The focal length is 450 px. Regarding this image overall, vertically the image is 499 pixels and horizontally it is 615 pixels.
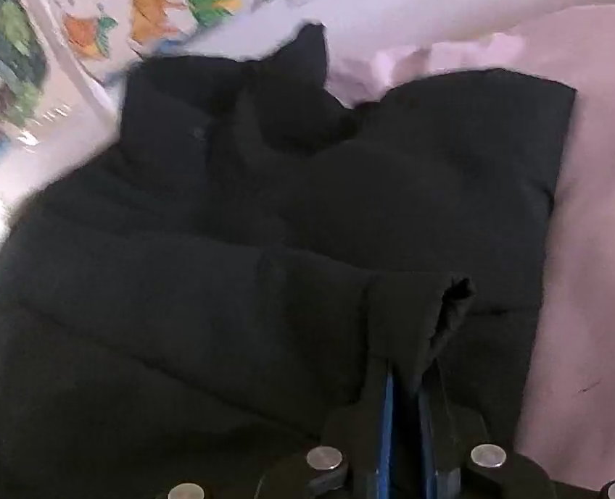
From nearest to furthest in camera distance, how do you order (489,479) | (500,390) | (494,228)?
(489,479), (500,390), (494,228)

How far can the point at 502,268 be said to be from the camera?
16.3 cm

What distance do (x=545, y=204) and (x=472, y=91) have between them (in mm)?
78

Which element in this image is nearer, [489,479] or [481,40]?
[489,479]

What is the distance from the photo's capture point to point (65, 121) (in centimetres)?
64.0

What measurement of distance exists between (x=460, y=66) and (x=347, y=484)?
316 mm

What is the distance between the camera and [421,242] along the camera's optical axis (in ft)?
0.582

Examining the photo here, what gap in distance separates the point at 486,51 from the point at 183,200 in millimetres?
266

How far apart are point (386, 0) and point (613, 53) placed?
259 millimetres

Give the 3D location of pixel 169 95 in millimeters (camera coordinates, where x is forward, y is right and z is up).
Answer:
(376, -130, 136)

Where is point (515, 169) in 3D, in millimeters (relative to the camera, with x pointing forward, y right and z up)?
(178, 90, 36)

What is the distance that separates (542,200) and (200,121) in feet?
0.970

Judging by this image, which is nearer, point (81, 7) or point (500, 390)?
point (500, 390)

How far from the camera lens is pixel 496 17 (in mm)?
374

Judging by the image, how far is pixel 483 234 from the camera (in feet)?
0.558

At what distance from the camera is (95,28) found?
487 mm

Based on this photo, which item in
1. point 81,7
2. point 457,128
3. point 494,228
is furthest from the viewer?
point 81,7

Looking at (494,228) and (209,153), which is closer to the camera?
(494,228)

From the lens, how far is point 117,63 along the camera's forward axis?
52.2cm

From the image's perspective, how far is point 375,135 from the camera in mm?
240

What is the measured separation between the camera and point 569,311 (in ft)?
0.515

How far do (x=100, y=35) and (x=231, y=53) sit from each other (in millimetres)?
192

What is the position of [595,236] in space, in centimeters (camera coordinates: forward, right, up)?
(15.9, 12.0, 0.6)
